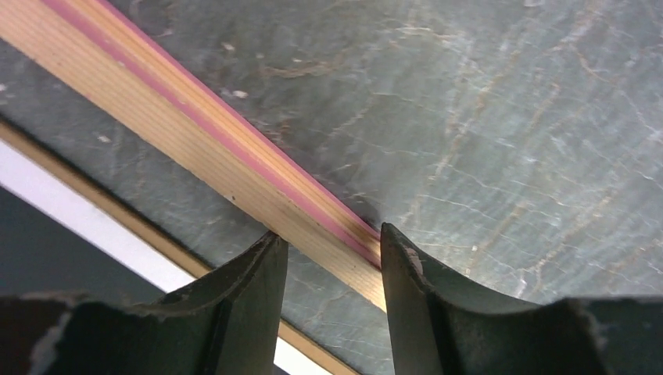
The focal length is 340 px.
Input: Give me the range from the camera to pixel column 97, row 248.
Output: 0.142 m.
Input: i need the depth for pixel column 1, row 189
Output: 0.125 m.
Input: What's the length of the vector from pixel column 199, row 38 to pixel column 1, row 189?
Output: 0.095 m.
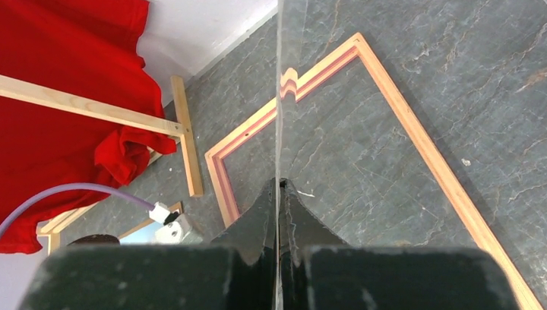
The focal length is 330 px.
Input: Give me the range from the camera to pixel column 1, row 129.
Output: 0.504 m.
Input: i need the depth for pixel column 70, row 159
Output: 0.622 m.
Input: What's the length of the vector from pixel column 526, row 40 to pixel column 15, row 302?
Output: 1.141 m.
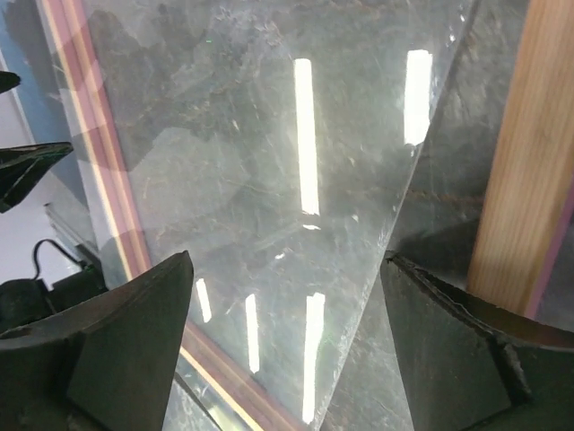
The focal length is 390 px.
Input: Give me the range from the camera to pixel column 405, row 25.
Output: 0.114 m.
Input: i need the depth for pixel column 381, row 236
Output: 0.152 m.
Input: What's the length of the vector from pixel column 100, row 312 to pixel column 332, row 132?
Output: 0.102 m.
